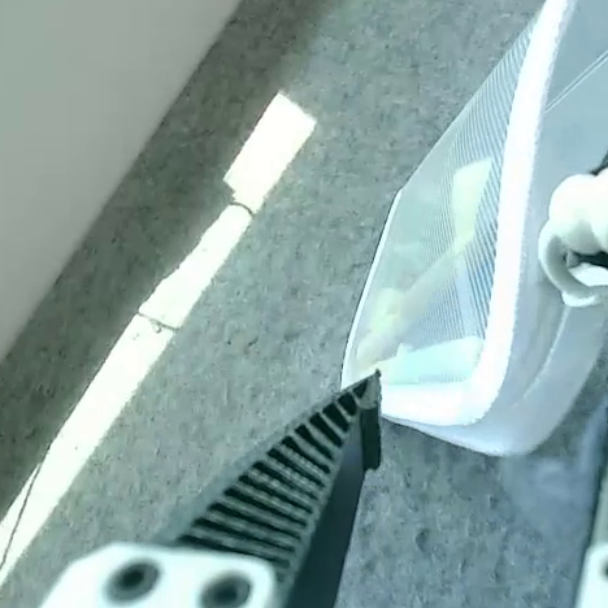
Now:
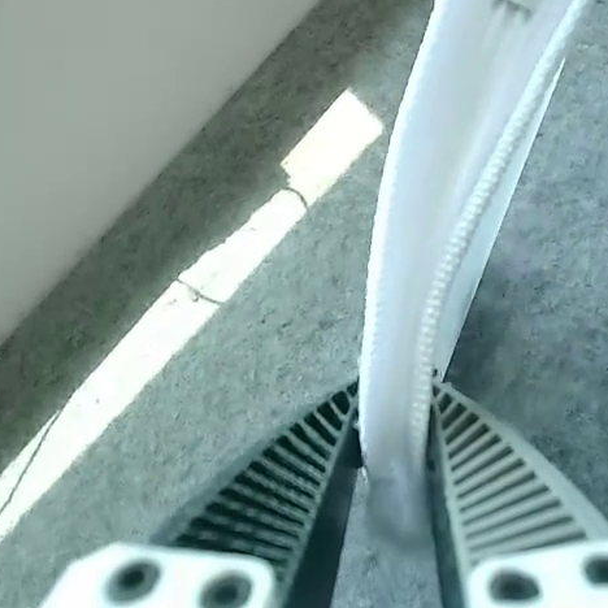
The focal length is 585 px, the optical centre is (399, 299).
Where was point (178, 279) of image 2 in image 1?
[139, 313]
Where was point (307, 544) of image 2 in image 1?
on the gripper
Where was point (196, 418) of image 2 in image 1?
[177, 451]
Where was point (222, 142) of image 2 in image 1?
[161, 165]
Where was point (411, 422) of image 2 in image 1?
hidden
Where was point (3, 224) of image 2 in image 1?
out of view
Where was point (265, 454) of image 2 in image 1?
on the gripper
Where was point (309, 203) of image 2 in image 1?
[257, 215]
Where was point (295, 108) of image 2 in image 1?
[229, 120]
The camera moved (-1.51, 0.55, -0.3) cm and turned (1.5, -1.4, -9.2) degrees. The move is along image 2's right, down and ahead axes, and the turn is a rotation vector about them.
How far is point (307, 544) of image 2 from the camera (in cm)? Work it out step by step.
In image 1: it moves with the camera, so can't triangulate
Depth ≈ 8.6 cm
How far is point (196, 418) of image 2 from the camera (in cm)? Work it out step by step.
In image 1: (177, 451)
Lens distortion: small
Without the rotation = (177, 451) rotated by (-1.5, 1.4, 9.2) degrees = (169, 430)
Disparity in x = 169 - 196 = -27 px
Pixels from centre = 169 - 399 = -230 px
Depth = (focal length × move right - pixels from centre × move ahead) / disparity = (585 × (-1.51) - (-230) × (-0.3)) / (-27) = (-883.35 - 69) / (-27) = -952.35 / (-27) = 35.3 cm
